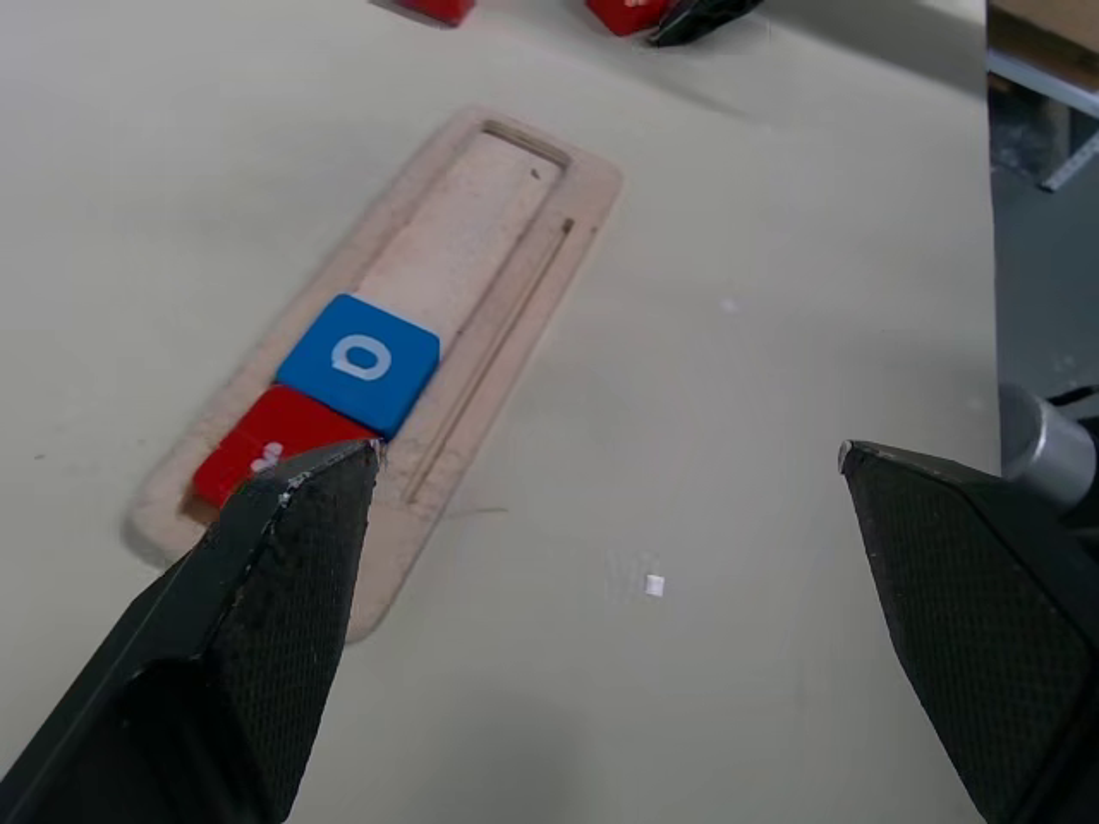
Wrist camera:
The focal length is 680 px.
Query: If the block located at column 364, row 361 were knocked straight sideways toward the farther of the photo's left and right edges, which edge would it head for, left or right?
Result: Right
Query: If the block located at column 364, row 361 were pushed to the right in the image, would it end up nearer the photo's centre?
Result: Yes
